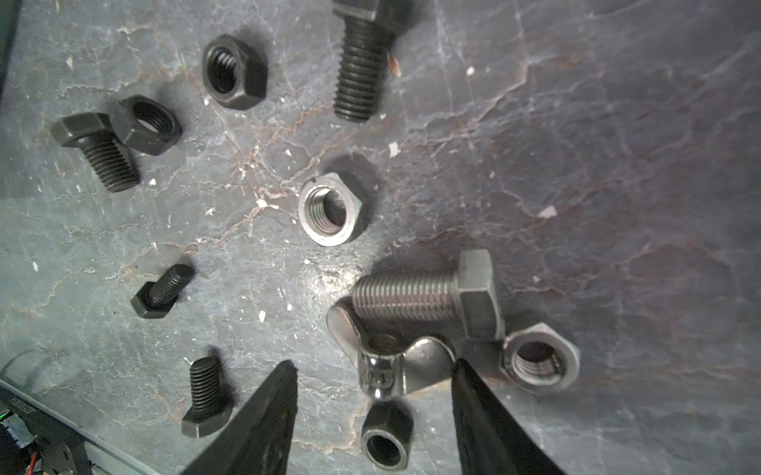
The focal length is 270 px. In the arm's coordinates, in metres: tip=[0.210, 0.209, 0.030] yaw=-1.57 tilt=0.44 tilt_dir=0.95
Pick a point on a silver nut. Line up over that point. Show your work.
Silver nut: pixel (540, 360)
Spot straight below the gripper: (372, 376)
Gap right in the picture ≈ 0.055 m
Gap up in the picture ≈ 0.010 m
Picture right, in the arm's axes = (cos(yaw), sin(yaw)) = (cos(-1.57), sin(-1.57)) = (0.001, -1.000)
Picture up, in the arm's axes = (-sin(yaw), cos(yaw)) = (1.000, 0.001)
Move = gap right × picture right + gap up × picture up = 0.055 × (0.001, -1.000) + 0.010 × (1.000, 0.001) = (0.010, -0.055) m
Target = tip + move = (0.210, 0.209) + (0.010, -0.055) = (0.220, 0.154) m
Distance to move = √(0.010² + (-0.055)²) = 0.056 m
Lined up before moving (within 0.02 m)? 0.056 ≥ 0.02, so no
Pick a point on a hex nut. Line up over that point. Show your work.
Hex nut: pixel (387, 428)
Spot straight below the gripper: (372, 376)
Gap right in the picture ≈ 0.003 m
Gap up in the picture ≈ -0.029 m
Picture right, in the arm's axes = (cos(yaw), sin(yaw)) = (cos(-1.57), sin(-1.57)) = (0.001, -1.000)
Picture up, in the arm's axes = (-sin(yaw), cos(yaw)) = (1.000, 0.001)
Move = gap right × picture right + gap up × picture up = 0.003 × (0.001, -1.000) + (-0.029) × (1.000, 0.001) = (-0.029, -0.003) m
Target = tip + move = (0.210, 0.209) + (-0.029, -0.003) = (0.181, 0.206) m
Distance to move = √((-0.029)² + (-0.003)²) = 0.029 m
Lined up before moving (within 0.02 m)? 0.029 ≥ 0.02, so no
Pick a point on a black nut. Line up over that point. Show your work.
Black nut: pixel (234, 66)
Spot straight below the gripper: (372, 376)
Gap right in the picture ≈ -0.060 m
Gap up in the picture ≈ 0.104 m
Picture right, in the arm's axes = (cos(yaw), sin(yaw)) = (cos(-1.57), sin(-1.57)) = (0.001, -1.000)
Picture up, in the arm's axes = (-sin(yaw), cos(yaw)) = (1.000, 0.001)
Move = gap right × picture right + gap up × picture up = -0.060 × (0.001, -1.000) + 0.104 × (1.000, 0.001) = (0.104, 0.060) m
Target = tip + move = (0.210, 0.209) + (0.104, 0.060) = (0.314, 0.269) m
Distance to move = √(0.104² + 0.060²) = 0.120 m
Lined up before moving (within 0.02 m)? 0.120 ≥ 0.02, so no
